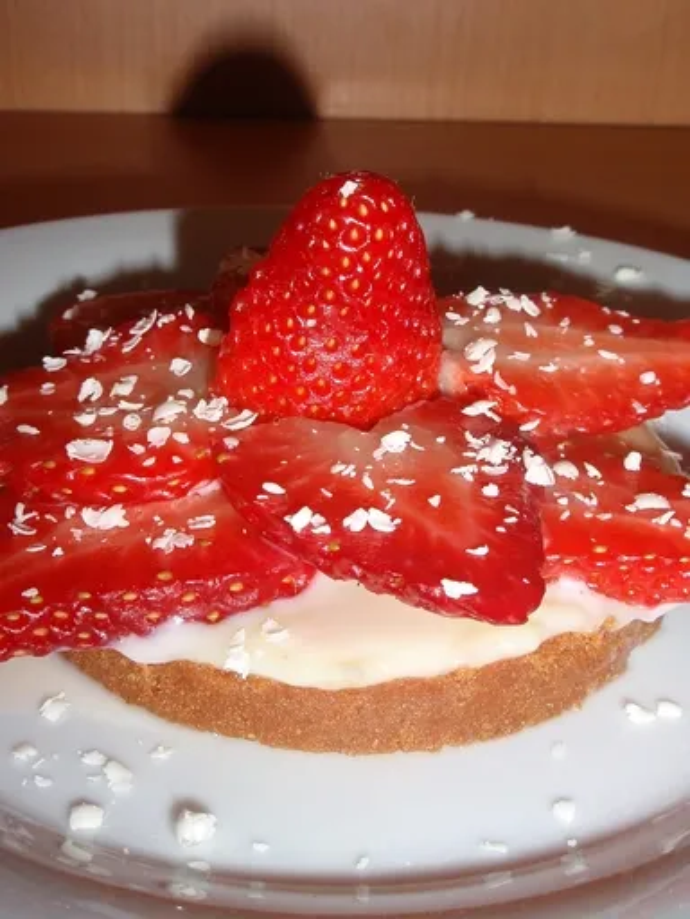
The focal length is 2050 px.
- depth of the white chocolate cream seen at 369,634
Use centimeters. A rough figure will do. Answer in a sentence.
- From where the picture was taken, the white chocolate cream seen at 369,634 is about 28 cm away.
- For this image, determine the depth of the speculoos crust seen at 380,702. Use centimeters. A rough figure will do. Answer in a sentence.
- The camera sees the speculoos crust seen at 380,702 at a depth of 29 cm.
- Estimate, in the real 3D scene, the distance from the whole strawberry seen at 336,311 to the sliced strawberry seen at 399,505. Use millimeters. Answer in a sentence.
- The distance separating the whole strawberry seen at 336,311 and the sliced strawberry seen at 399,505 is roughly 29 mm.
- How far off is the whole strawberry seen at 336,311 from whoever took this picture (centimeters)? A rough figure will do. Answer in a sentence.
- The whole strawberry seen at 336,311 sits 28 cm from the camera.
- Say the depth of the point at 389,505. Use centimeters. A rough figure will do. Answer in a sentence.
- The point at 389,505 lies at roughly 27 cm from the camera.
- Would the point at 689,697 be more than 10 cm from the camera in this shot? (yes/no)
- yes
